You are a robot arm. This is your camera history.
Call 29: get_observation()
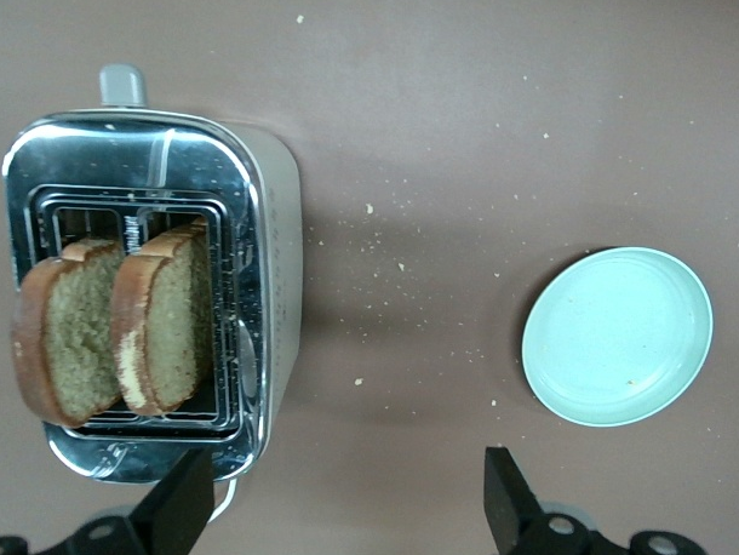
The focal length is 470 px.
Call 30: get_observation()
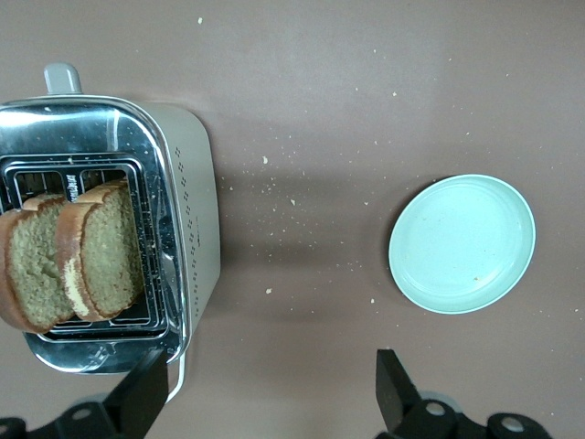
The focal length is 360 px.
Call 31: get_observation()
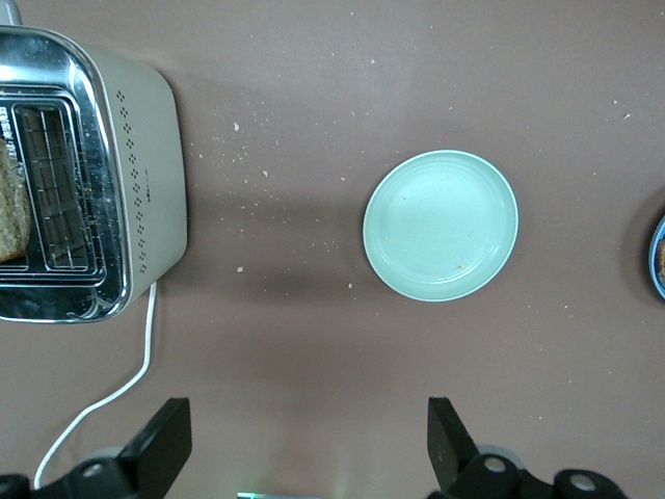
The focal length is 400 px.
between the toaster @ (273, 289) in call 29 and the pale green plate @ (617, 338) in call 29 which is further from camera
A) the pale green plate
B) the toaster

A) the pale green plate

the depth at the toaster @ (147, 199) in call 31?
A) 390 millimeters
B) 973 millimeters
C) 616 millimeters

A) 390 millimeters

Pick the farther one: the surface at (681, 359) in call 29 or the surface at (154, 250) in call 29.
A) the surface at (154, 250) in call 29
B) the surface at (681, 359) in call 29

B) the surface at (681, 359) in call 29

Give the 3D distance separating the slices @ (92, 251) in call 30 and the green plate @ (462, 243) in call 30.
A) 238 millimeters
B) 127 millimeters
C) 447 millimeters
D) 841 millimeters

C) 447 millimeters

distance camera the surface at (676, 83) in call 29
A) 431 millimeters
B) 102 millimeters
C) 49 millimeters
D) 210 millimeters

A) 431 millimeters

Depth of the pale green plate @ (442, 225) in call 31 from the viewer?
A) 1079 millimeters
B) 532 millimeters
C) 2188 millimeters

B) 532 millimeters

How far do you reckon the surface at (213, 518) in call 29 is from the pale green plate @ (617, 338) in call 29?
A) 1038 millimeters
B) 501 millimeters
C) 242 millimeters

B) 501 millimeters

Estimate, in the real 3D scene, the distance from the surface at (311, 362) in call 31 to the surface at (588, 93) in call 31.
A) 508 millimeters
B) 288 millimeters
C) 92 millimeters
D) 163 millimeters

A) 508 millimeters

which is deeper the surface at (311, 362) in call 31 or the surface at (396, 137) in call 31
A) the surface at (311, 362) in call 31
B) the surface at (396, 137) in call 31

A) the surface at (311, 362) in call 31

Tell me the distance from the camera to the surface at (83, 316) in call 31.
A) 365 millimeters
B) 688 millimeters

A) 365 millimeters

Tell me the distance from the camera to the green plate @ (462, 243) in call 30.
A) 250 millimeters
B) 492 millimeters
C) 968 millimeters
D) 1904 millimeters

B) 492 millimeters

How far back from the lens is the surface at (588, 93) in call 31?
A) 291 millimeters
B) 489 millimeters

B) 489 millimeters

